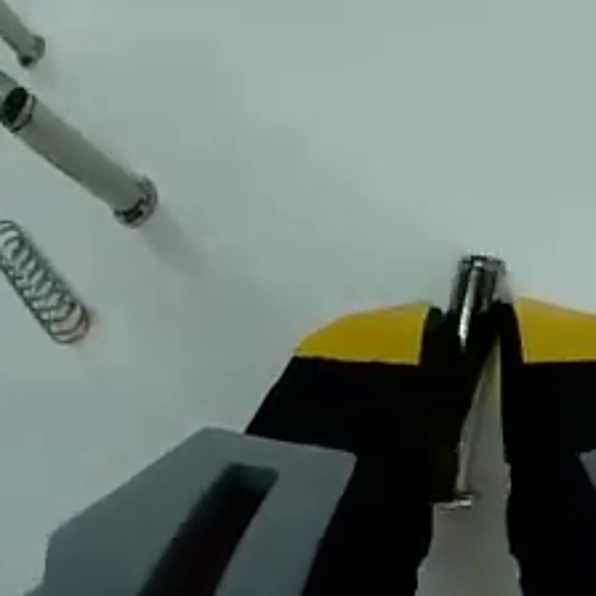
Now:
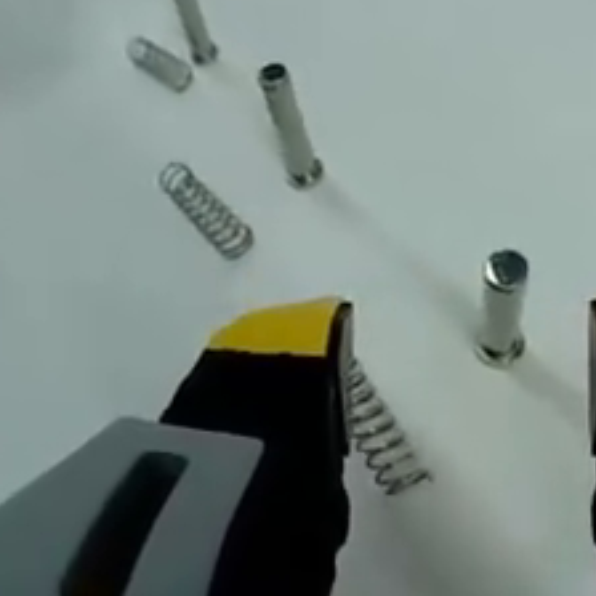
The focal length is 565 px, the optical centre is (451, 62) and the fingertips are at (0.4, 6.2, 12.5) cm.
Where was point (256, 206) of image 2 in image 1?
[89, 262]
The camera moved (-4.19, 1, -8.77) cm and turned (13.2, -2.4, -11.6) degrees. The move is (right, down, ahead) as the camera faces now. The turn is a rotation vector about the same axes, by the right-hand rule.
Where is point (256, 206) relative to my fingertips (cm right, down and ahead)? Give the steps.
Match in image 1: (89, 262)
Lens distortion: too large to triangulate
Estimated depth ~ 22.1 cm
Right of the camera ~ -8.1 cm
Down from the camera ~ 6.0 cm
Offset = (right, down, depth) - fingertips = (-8.1, 6.0, 22.1) - (0.4, 6.2, 12.5) = (-8.5, -0.2, 9.6) cm
Would the fingertips close on that exact spot? no
